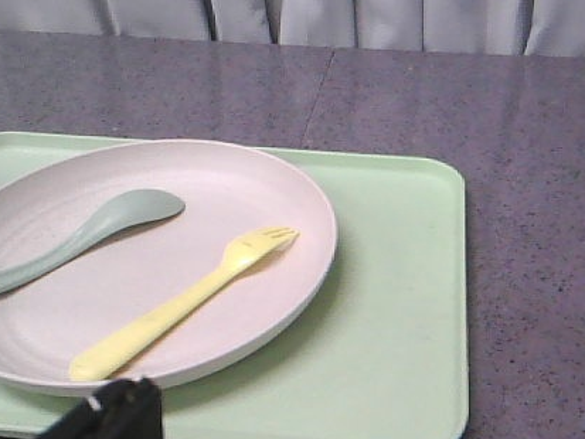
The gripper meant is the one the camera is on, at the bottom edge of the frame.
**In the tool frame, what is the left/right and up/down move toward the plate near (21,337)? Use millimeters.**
Move the gripper 188 millimeters left and 113 millimeters down.

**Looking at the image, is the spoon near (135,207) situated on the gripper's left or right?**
For the spoon near (135,207), it's left.

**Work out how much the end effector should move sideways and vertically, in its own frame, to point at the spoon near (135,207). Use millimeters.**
Go 153 millimeters left and 71 millimeters down.

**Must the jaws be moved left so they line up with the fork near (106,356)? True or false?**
True

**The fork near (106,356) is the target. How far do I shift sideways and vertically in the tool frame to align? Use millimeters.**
To line the gripper up with the fork near (106,356) in its own frame, it should move 139 millimeters left and 118 millimeters down.

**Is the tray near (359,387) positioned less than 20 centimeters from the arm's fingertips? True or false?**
False

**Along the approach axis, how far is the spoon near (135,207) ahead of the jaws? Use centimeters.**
32.7 centimeters.

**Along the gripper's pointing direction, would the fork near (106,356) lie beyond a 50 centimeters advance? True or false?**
False

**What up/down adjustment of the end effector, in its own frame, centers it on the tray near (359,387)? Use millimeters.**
In gripper coordinates, the vertical correction needed to align with the tray near (359,387) is 126 millimeters down.

